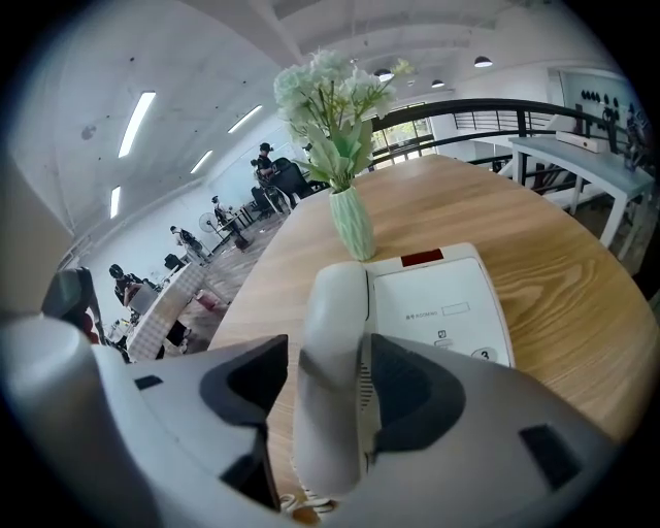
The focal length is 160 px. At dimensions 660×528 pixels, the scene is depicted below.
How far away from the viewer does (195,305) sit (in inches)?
96.78

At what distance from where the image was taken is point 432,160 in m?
0.566

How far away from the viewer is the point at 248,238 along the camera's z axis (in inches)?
158.49

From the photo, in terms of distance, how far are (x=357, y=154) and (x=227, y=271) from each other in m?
3.502

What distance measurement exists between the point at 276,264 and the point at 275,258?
0.036 metres

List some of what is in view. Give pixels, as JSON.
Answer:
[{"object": "white handset", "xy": [331, 351]}]

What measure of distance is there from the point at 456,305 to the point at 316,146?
8.50 inches

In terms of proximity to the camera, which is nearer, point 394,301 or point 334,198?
point 394,301

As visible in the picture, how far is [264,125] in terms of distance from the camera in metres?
3.809

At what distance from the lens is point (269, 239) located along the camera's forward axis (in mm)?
3133

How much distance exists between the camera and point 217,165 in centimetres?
436.5

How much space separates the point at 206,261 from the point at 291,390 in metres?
5.742

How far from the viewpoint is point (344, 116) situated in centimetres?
14.5

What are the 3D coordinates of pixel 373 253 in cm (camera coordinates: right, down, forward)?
(7.6, -1.2, 26.2)

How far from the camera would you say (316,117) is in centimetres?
14.4

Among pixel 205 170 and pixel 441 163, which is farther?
pixel 205 170

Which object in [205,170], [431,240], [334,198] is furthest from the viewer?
[205,170]

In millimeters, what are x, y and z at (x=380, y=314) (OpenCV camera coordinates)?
(41, 45, 121)
